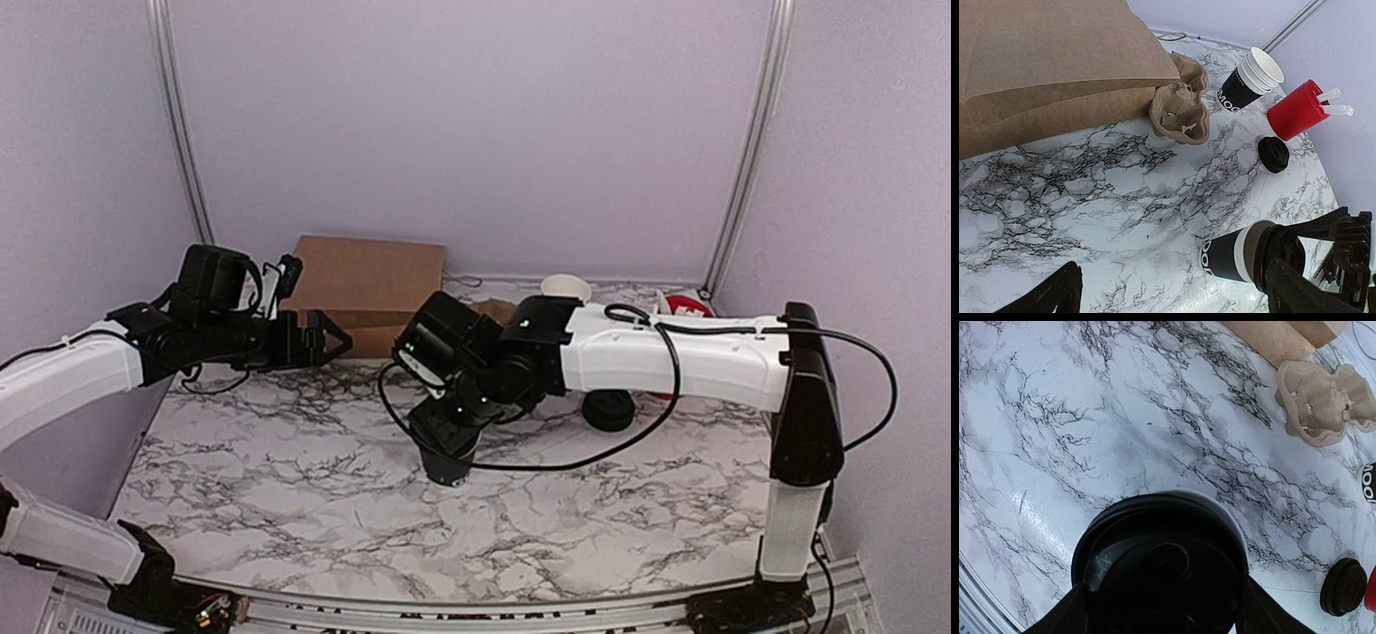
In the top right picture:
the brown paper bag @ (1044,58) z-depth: 18.7 cm
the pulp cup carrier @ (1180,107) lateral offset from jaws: Right 1.5 cm
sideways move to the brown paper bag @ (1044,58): Left 13.5 cm
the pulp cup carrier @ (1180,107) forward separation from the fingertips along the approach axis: 32.5 cm
